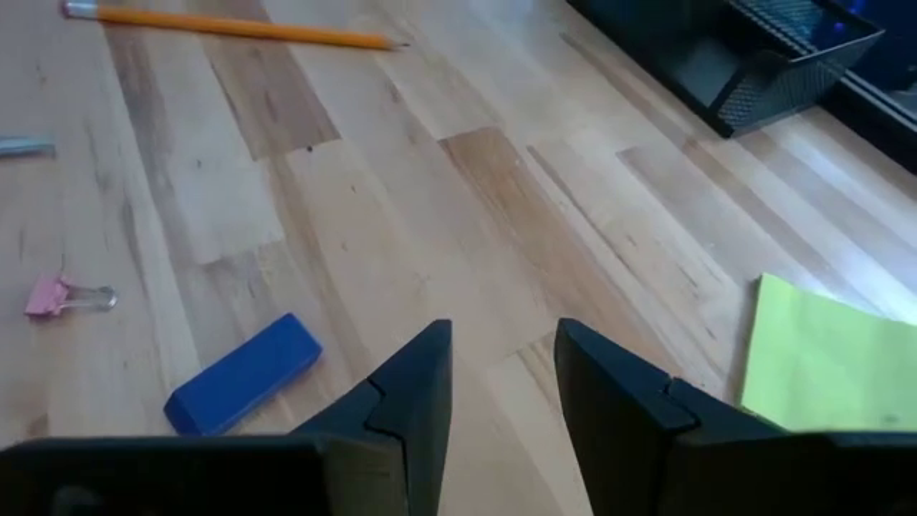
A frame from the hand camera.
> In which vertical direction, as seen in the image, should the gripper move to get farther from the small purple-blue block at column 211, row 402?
up
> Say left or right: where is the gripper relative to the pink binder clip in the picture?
right
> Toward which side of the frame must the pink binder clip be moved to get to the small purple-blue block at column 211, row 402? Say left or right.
right
